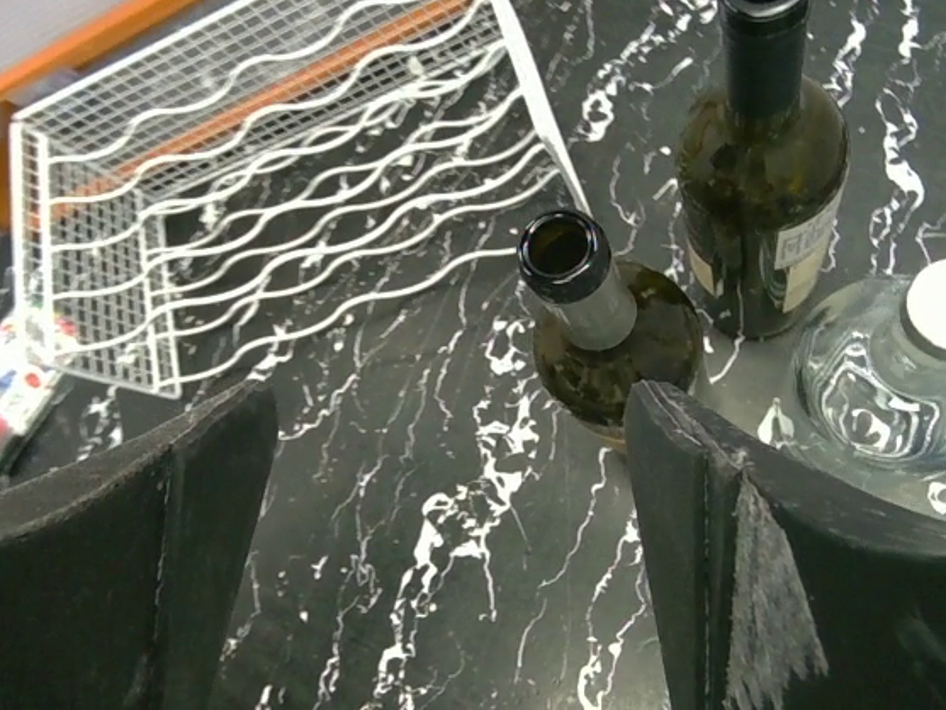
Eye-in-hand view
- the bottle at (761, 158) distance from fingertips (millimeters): 207
